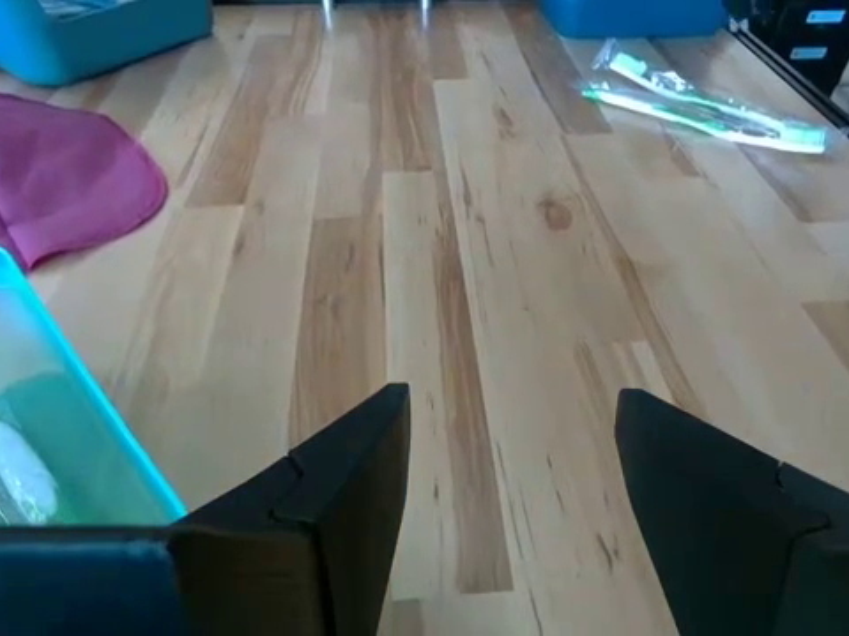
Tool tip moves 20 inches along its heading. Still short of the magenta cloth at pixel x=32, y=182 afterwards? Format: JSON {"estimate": false}
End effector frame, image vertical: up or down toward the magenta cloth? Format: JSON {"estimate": "up"}
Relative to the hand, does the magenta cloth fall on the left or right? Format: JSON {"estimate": "left"}
